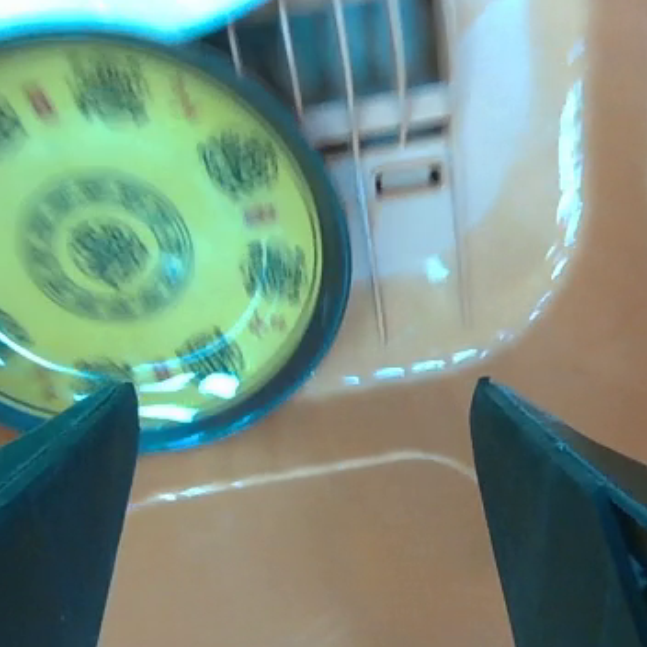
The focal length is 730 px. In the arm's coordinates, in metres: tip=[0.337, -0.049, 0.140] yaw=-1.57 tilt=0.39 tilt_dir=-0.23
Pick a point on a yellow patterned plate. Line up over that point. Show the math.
Yellow patterned plate: at (92, 206)
Spot straight below the gripper: (276, 224)
Offset right in the picture ≈ -0.058 m
Offset up in the picture ≈ 0.007 m
Picture right, in the arm's axes = (cos(yaw), sin(yaw)) = (cos(-1.57), sin(-1.57)) = (0.001, -1.000)
Picture up, in the arm's axes = (-sin(yaw), cos(yaw)) = (1.000, 0.001)
Move = offset right · picture right + offset up · picture up = -0.058 · (0.001, -1.000) + 0.007 · (1.000, 0.001) = (0.007, 0.058) m
New position = tip + move = (0.337, -0.049) + (0.007, 0.058) = (0.344, 0.009) m
Length of the move = √(0.007² + 0.058²) = 0.058 m
Lined up before the move (within 0.02 m)? 0.058 ≥ 0.02, so no
